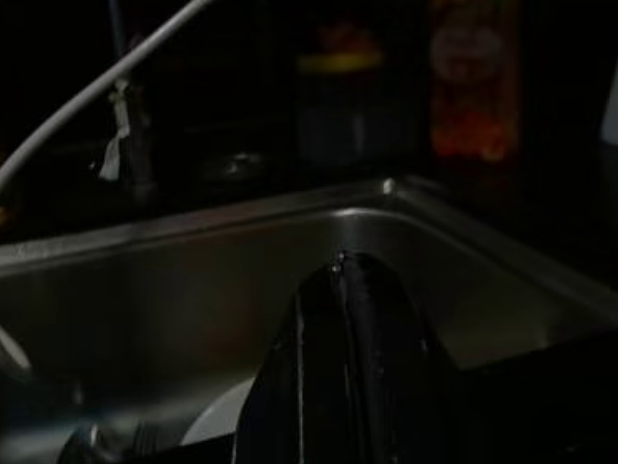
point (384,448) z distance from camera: 0.07 m.
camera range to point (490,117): 0.67 m.
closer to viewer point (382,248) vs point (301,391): Point (301,391).
